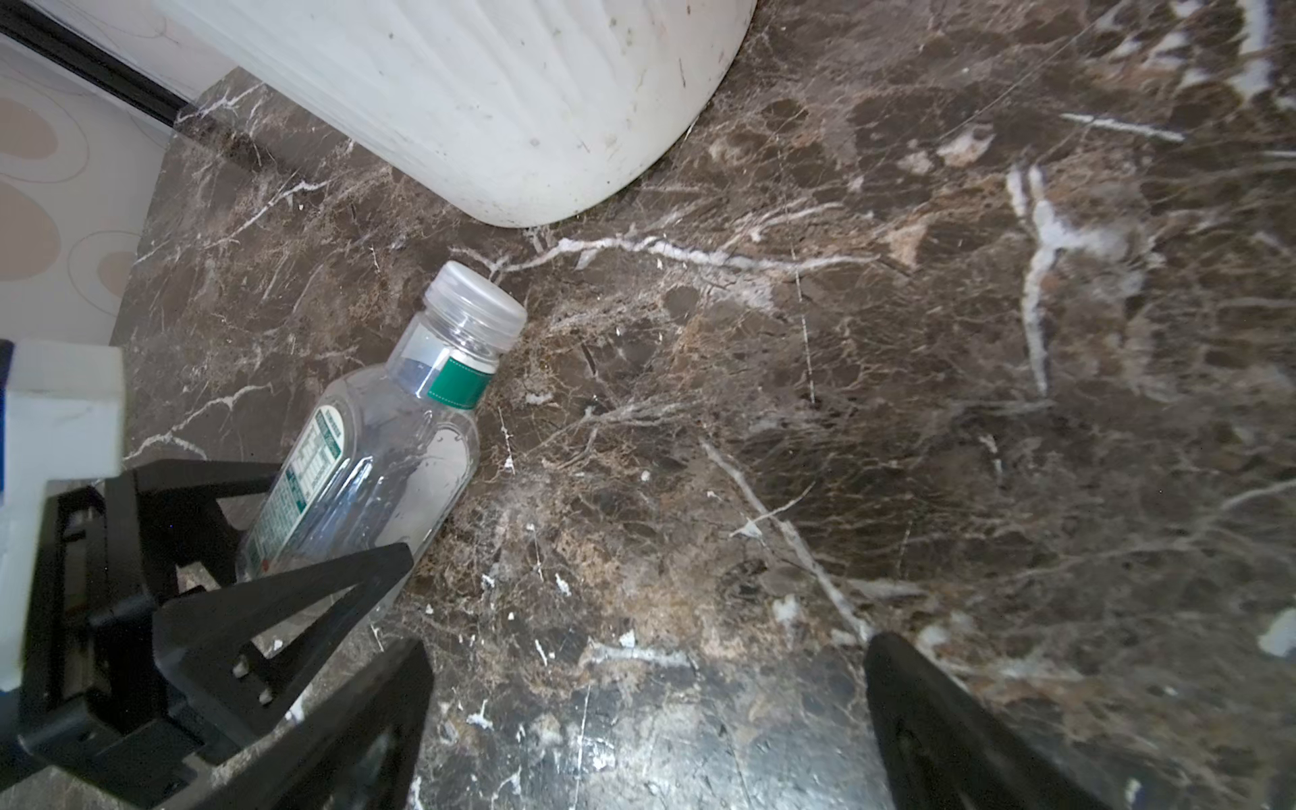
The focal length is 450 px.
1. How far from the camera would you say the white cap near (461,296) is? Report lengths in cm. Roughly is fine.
approx. 17 centimeters
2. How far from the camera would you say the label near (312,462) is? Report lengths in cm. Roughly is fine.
approx. 18 centimeters
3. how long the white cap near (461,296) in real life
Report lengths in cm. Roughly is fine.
approx. 4 centimeters
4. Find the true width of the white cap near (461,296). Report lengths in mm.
approx. 19 millimeters
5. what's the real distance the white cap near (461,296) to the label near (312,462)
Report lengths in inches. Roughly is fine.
approx. 4 inches
